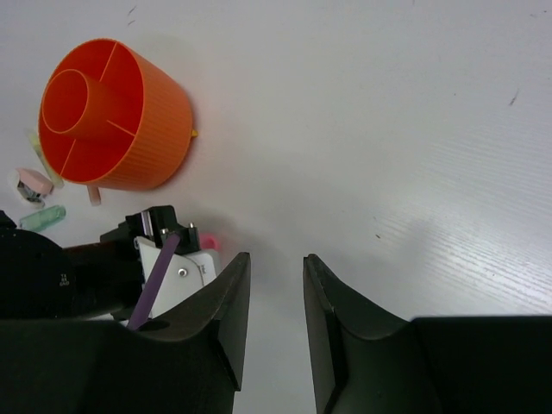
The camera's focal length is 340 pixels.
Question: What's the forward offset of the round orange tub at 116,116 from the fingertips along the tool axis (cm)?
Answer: 20.6 cm

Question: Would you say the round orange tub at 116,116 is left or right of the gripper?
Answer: Left

